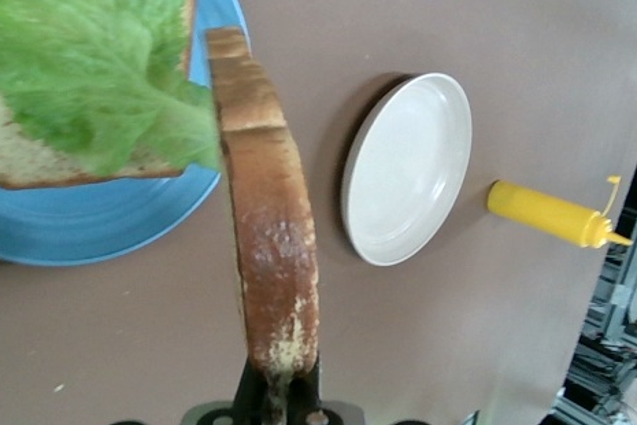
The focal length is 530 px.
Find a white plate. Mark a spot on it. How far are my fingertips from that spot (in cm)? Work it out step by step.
Where the fingertips would meet: pixel (282, 379), depth ≈ 16.4 cm
White plate: pixel (410, 151), depth ≈ 55.7 cm
Forward = object depth - fingertip depth = 55.7 - 16.4 = 39.3 cm
Right of the fingertips ≈ 11.0 cm
Down from the fingertips ≈ -9.1 cm
Total distance = sqrt(forward^2 + right^2 + down^2) = sqrt(39.3^2 + 11.0^2 + (-9.1)^2) = 41.8 cm
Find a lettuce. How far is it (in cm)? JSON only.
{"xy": [74, 29], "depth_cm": 25.8}
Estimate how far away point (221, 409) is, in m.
0.12
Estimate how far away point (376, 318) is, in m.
0.63
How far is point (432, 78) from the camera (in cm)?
51.4
